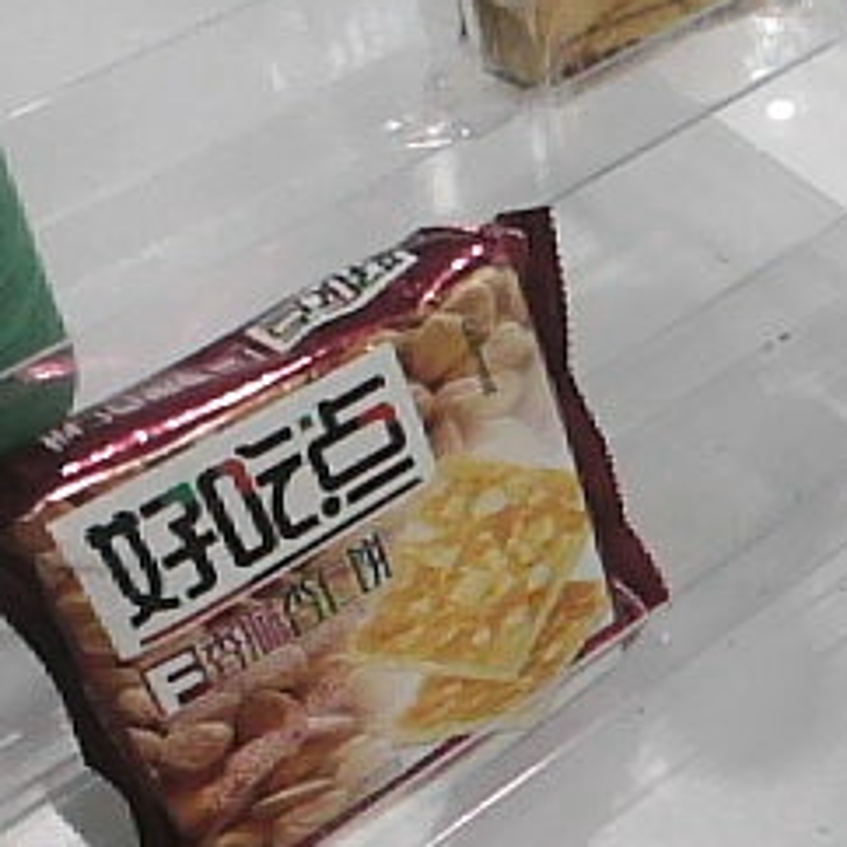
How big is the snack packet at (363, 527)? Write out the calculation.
True span: about 13.3 cm
Edge pixels: (69, 710), (578, 394)
Apparent span = sqrt((578 - 69)^2 + (710 - 394)^2) = 599 px
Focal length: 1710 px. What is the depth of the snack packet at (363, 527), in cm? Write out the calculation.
Distance = focal length * true span / apparent span = 1710 * 13.3 / 599 = 38.0 cm
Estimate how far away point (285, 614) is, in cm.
37.0
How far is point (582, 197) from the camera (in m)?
0.578
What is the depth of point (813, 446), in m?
0.511
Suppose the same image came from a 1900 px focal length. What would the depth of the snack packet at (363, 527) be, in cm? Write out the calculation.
Distance = focal length * true span / apparent span = 1900 * 13.3 / 599 = 42.2 cm
